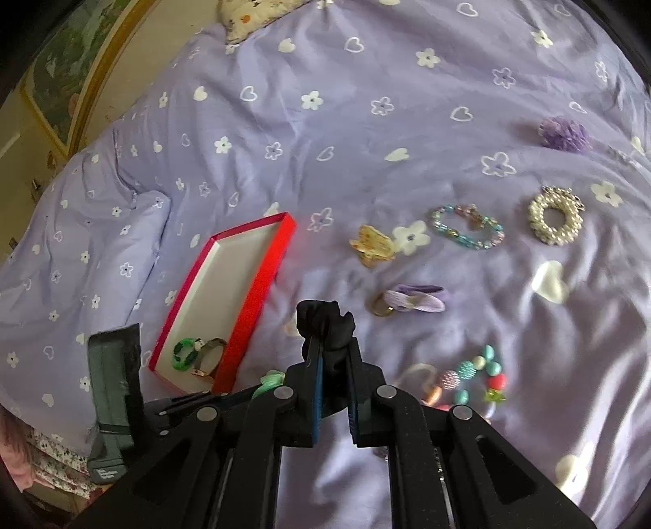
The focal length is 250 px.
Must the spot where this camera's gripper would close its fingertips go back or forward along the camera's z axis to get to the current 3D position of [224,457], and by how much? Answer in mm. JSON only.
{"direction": "back", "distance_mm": 70}

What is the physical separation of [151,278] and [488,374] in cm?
78.6

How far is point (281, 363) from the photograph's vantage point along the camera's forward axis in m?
0.223

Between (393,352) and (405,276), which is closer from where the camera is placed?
(393,352)

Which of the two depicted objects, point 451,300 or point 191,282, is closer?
point 451,300

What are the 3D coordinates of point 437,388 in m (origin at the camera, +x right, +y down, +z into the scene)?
(0.069, 0.071, 0.142)

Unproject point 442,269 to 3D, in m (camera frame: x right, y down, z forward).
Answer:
(0.095, -0.008, 0.200)

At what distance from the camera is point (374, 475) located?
12.4 cm

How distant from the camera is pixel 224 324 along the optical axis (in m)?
0.322

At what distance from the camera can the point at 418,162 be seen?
0.286 meters

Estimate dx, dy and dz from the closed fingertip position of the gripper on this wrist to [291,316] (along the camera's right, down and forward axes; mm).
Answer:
(-44, 4, 140)

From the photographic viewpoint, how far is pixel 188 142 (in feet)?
1.653

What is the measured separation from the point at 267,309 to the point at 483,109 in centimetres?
43.8

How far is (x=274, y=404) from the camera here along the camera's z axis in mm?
71

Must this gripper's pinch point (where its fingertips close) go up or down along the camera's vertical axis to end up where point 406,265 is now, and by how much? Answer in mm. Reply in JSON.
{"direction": "up", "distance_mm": 50}

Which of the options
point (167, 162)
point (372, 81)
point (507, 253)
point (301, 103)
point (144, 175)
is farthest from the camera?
point (144, 175)

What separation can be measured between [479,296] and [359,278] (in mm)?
117

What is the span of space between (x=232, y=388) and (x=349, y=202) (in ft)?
0.891

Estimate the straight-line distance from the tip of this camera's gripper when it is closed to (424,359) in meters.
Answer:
0.078

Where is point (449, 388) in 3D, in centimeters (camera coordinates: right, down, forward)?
(7.8, 7.2, 14.0)

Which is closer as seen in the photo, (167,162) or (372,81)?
(372,81)

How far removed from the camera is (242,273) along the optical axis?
0.373 metres

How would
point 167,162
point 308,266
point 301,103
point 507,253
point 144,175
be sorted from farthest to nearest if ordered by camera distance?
point 144,175, point 167,162, point 301,103, point 308,266, point 507,253

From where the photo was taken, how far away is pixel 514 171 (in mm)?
205

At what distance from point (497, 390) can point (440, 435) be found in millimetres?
97

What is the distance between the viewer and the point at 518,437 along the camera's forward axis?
94 millimetres

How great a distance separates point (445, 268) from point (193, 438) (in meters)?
0.208
